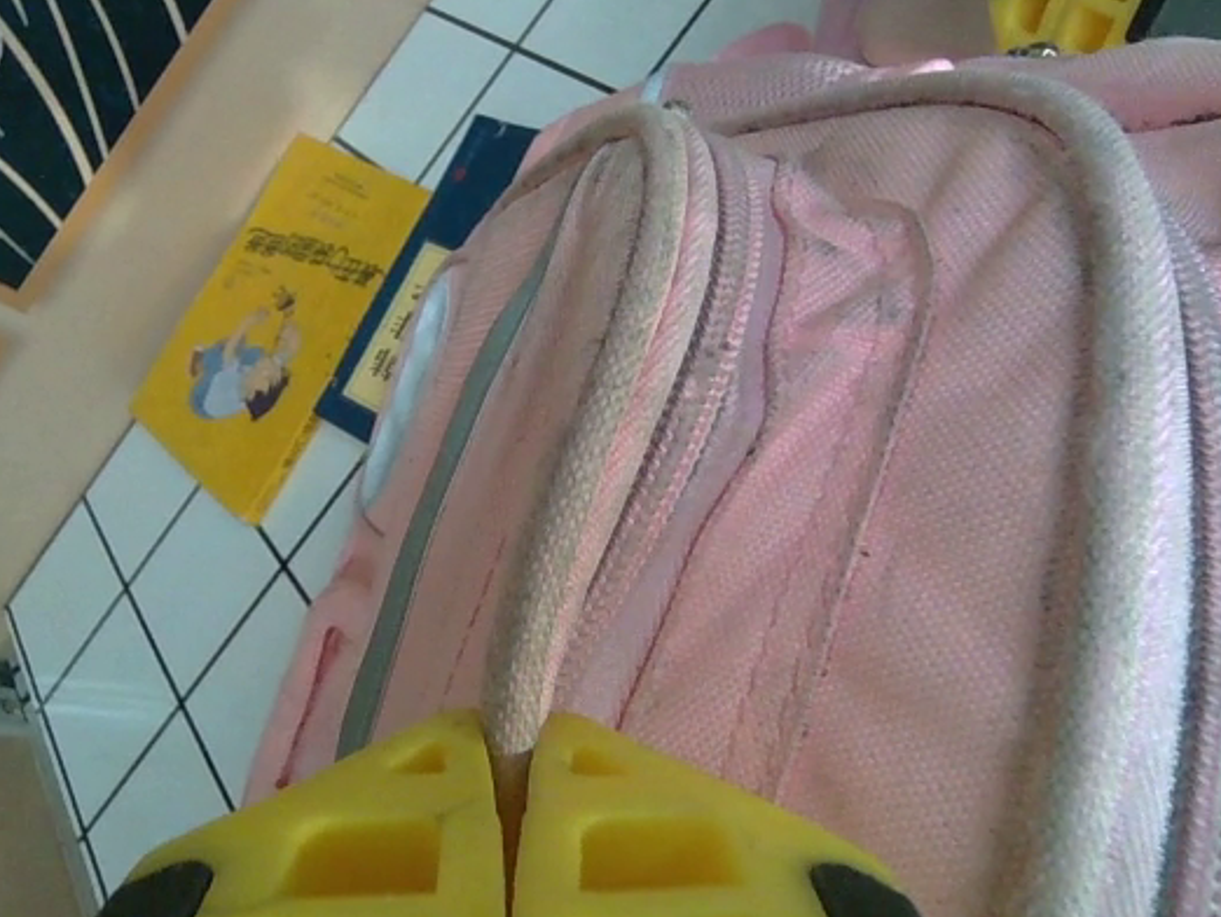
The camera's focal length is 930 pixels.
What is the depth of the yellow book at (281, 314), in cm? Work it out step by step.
Real span ≈ 20.8 cm
Endpoints: (190, 472), (368, 164)
Apparent span = √((368 - 190)² + (472 - 164)²) = 356 px
Distance = focal length · real span / apparent span = 930 · 20.8 / 356 = 54.3 cm
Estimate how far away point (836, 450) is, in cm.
11.9
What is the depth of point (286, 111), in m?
0.570
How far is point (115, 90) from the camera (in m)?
0.510
